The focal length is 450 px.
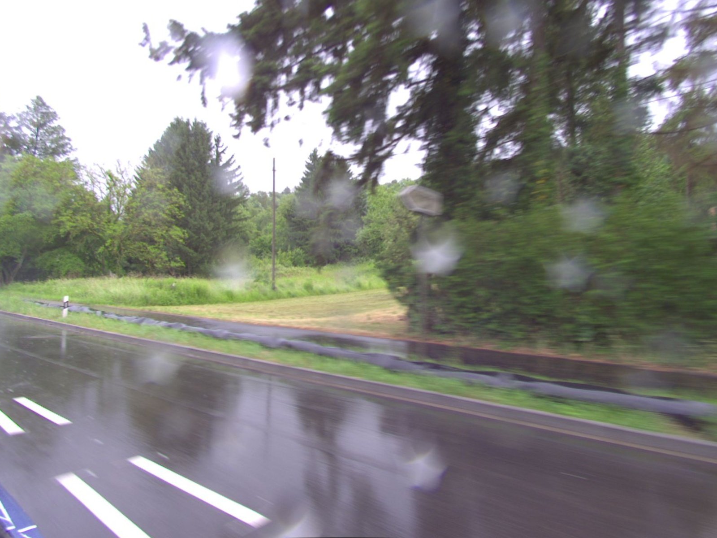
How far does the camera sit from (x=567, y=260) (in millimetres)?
8552

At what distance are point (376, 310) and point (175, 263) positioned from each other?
37.2 metres

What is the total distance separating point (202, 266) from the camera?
54.5m

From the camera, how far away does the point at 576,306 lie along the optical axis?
838 cm

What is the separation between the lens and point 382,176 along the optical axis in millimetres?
13753

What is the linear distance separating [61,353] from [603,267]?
17.6 meters

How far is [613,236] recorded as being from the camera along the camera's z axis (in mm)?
7821

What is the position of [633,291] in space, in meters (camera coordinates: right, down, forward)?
(4.77, 0.38, 7.92)

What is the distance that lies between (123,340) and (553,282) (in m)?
10.2

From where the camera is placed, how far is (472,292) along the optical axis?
379 inches

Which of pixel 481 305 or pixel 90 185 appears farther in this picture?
pixel 90 185

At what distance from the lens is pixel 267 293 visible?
33.8 metres

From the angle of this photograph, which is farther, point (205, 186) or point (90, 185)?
point (205, 186)

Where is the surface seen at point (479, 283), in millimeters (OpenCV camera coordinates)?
(2579, 304, 9657)

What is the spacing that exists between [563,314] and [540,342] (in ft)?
2.28

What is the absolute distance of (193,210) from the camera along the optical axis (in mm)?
53629

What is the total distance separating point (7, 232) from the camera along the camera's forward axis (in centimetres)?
4549

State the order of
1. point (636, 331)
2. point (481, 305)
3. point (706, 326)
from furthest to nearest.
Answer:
point (481, 305) > point (636, 331) > point (706, 326)

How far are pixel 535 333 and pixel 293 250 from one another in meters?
72.1

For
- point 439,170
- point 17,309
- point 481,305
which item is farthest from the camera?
point 17,309

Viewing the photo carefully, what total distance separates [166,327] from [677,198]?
11.4m

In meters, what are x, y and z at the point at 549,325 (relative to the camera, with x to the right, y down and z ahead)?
(3.75, 1.08, 8.92)

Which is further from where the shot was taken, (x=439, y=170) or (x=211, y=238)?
(x=211, y=238)
